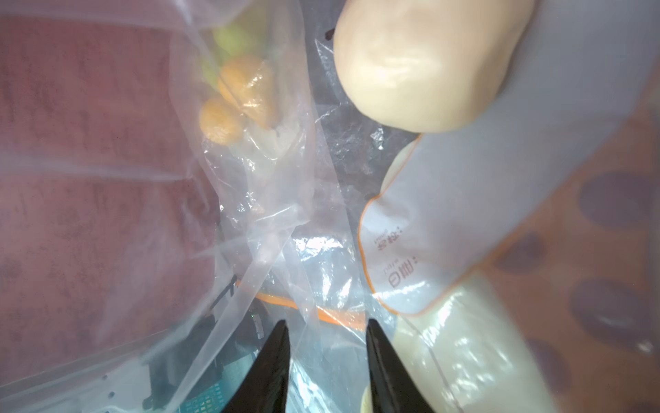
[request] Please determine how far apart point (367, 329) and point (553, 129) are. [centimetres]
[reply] 12.1
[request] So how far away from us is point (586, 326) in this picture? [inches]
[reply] 4.1
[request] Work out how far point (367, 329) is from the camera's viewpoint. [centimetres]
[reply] 8.9
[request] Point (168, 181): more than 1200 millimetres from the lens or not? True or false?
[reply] false
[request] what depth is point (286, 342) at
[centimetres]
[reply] 9.4
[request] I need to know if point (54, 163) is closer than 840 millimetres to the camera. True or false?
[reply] true
